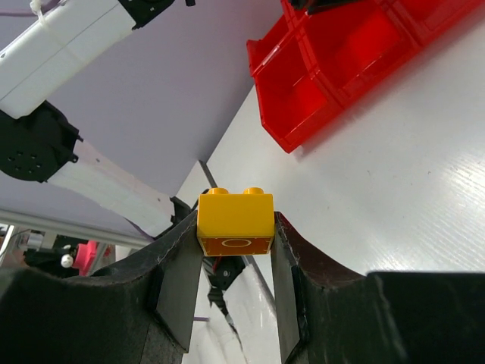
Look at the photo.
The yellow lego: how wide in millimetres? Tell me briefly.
About 32mm.
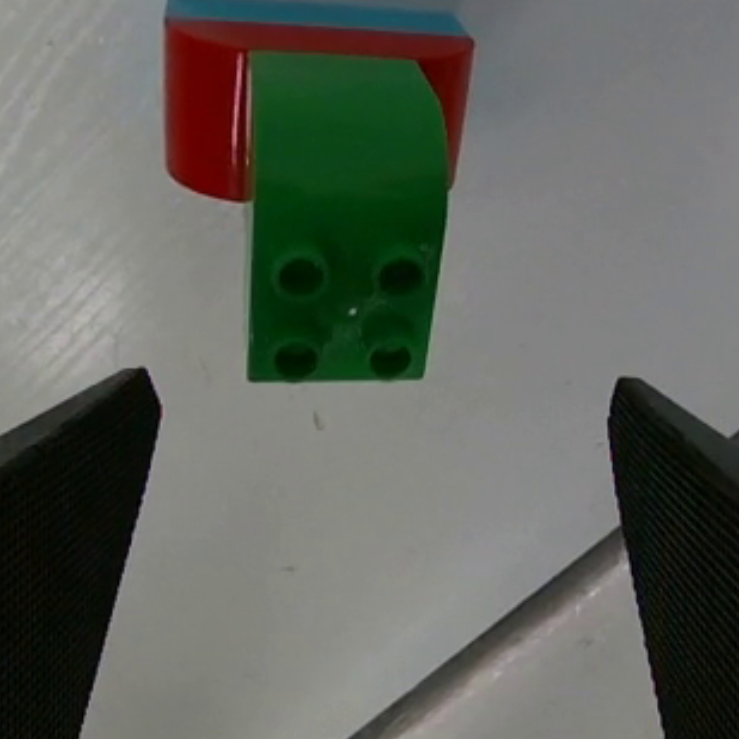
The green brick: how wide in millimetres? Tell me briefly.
About 31mm.
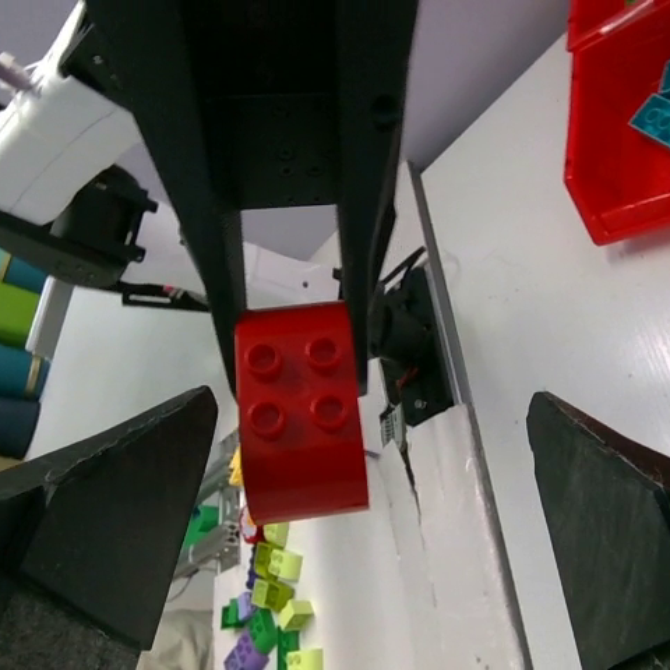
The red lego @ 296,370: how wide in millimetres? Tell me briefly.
About 31mm.
